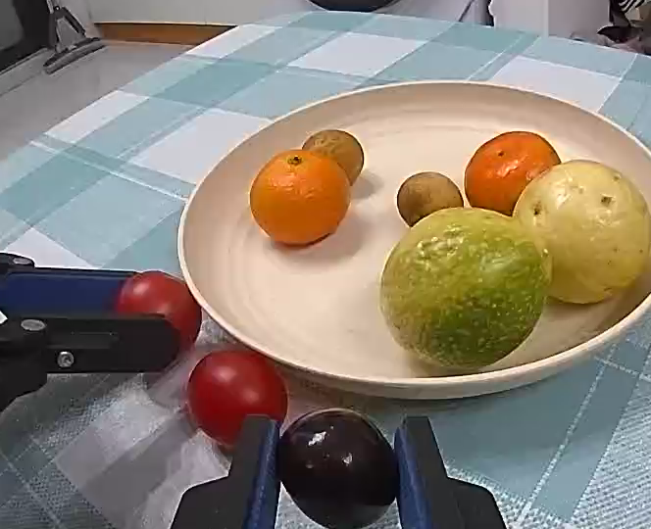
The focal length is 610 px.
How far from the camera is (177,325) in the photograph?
0.193m

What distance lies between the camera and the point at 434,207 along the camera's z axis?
0.225 m

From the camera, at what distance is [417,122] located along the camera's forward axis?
304 millimetres

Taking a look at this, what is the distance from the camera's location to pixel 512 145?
22.1cm

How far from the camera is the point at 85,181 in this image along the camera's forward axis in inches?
13.59

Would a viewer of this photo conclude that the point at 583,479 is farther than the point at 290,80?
No

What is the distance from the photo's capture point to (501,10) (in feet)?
3.741

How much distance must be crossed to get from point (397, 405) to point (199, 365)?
0.063 m

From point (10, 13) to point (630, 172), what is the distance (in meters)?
2.469

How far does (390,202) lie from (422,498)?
0.604 feet

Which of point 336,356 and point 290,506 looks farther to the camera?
point 336,356

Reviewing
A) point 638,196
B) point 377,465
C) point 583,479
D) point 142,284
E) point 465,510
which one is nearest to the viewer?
point 465,510

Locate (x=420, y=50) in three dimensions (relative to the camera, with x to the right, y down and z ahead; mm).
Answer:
(68, -157, 417)

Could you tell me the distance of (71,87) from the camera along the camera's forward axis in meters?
1.935

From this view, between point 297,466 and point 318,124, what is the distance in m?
0.218

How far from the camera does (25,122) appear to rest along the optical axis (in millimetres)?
1777

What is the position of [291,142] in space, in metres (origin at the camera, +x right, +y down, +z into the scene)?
(-0.017, -0.060, 0.294)

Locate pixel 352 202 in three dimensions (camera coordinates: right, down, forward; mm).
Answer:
(12, -28, 268)

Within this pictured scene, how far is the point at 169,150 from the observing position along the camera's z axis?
0.354 m

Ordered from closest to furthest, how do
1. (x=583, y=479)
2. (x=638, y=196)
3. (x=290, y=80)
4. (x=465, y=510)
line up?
(x=465, y=510)
(x=583, y=479)
(x=638, y=196)
(x=290, y=80)

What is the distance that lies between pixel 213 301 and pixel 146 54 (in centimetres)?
205.6

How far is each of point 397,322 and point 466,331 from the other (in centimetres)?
2.2
